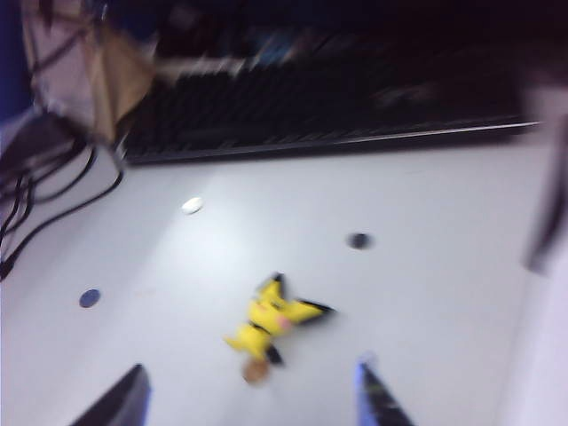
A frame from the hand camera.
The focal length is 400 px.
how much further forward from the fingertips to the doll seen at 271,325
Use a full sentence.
The along-axis distance from the fingertips to the doll seen at 271,325 works out to 14.5 centimeters.
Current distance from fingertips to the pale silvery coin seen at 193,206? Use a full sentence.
Distance from the claw tips to the pale silvery coin seen at 193,206 is estimated at 34.4 centimeters.
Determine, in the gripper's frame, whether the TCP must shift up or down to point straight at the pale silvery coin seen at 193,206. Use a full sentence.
In the gripper's own frame, pointing straight at the pale silvery coin seen at 193,206 requires the gripper to move down.
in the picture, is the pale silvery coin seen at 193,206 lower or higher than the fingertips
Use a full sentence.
The pale silvery coin seen at 193,206 is higher in the picture.
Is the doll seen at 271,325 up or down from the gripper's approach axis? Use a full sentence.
In the end effector's frame, pointing straight at the doll seen at 271,325 requires the gripper to move down.
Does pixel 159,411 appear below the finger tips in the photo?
Yes.
